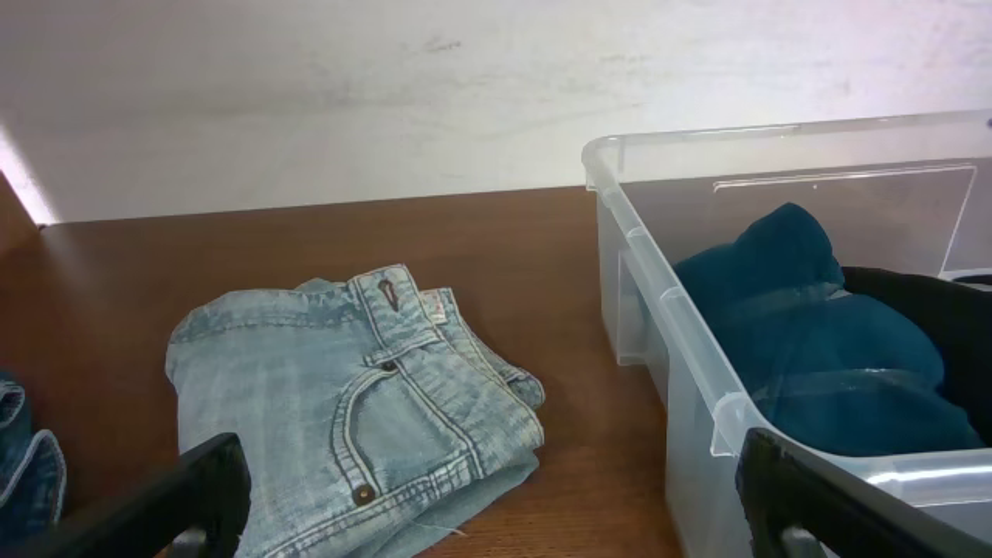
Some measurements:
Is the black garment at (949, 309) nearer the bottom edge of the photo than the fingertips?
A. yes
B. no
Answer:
B.
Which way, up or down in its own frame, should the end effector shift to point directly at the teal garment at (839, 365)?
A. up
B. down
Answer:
B.
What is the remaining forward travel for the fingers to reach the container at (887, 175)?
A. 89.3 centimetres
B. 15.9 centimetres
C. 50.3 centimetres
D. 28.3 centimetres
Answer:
D.
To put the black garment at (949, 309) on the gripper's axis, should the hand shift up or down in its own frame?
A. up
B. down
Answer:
B.
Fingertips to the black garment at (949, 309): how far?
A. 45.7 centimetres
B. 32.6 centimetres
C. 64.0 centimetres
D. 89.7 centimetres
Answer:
B.
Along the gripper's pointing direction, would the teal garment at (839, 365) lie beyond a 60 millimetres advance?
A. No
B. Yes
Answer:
B.
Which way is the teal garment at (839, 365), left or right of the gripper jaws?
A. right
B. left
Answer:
A.
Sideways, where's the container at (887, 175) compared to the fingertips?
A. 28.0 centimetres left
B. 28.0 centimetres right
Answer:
B.
